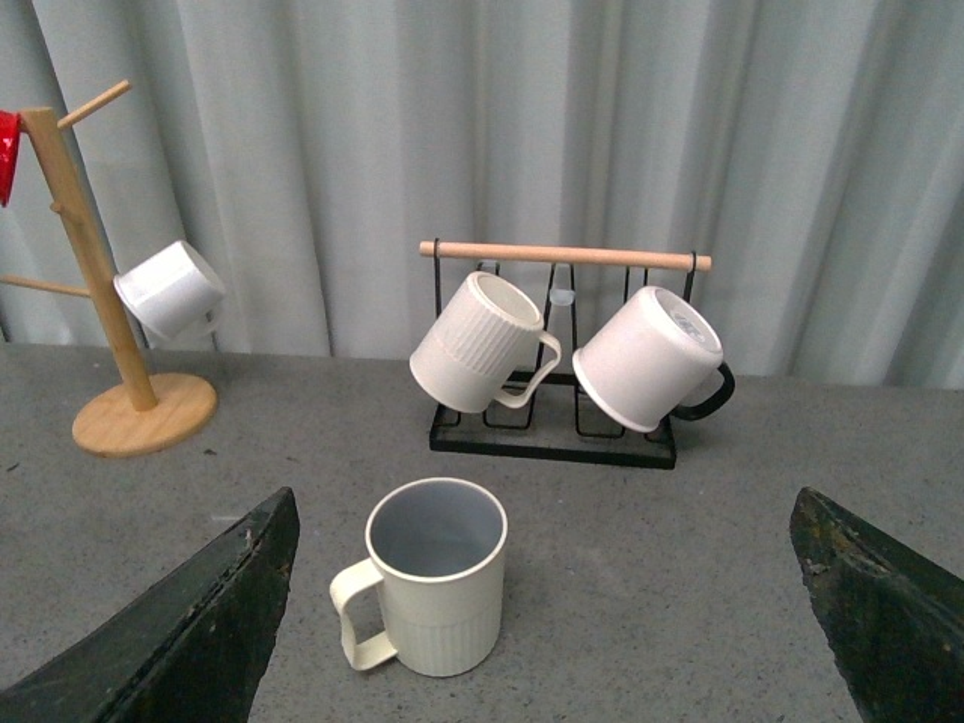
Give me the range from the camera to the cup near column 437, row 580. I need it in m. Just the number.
0.319
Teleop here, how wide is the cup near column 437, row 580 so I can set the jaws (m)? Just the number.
0.091
